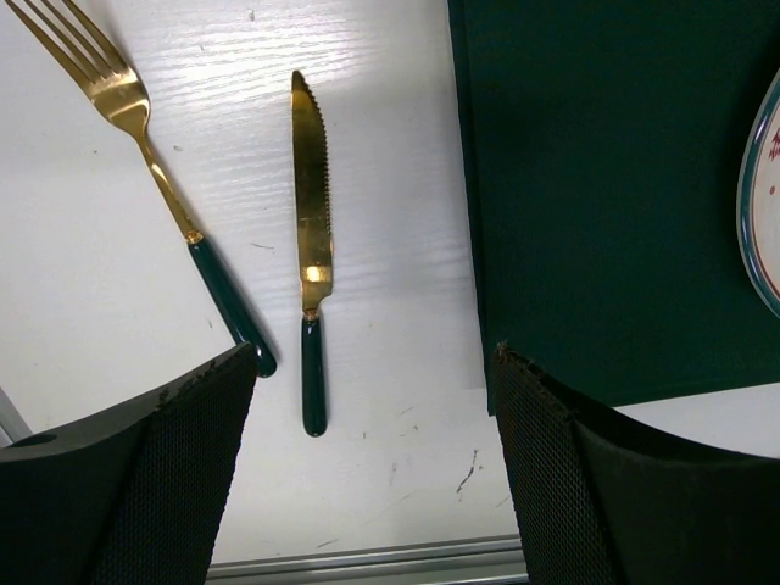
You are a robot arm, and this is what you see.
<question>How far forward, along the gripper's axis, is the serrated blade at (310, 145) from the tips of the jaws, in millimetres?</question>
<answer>102 millimetres</answer>
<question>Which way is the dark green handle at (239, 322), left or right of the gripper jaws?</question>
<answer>left</answer>
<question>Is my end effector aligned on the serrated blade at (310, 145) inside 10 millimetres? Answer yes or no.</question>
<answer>no</answer>
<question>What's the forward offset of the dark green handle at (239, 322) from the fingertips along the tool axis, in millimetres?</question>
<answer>63 millimetres</answer>
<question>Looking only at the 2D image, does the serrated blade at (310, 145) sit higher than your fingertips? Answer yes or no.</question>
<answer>yes</answer>
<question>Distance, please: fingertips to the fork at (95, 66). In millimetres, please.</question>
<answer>164 millimetres</answer>
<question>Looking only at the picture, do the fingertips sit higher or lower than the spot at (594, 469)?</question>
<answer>higher</answer>
